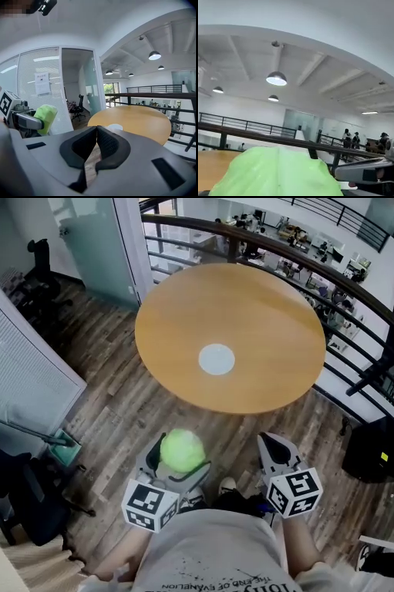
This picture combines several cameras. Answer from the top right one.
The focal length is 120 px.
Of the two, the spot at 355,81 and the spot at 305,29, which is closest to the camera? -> The spot at 305,29.
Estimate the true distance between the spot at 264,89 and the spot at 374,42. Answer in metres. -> Around 6.45 m.
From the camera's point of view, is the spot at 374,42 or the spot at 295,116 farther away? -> The spot at 295,116.
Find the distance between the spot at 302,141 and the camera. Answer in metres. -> Around 1.29 m.
